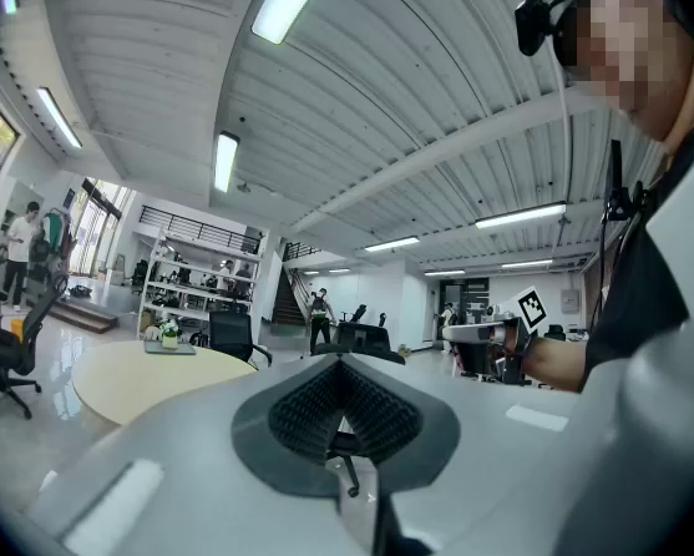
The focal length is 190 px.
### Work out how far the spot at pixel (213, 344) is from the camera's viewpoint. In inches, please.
Maybe 60.5in.

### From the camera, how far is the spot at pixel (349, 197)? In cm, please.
It's about 256.6cm away.

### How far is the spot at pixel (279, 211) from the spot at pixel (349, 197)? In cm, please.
It's about 173.8cm.

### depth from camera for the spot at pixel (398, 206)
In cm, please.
Somewhere near 288.2cm.

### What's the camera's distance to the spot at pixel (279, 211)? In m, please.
Maybe 3.551m.

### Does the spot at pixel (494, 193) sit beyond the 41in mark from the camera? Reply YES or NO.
YES

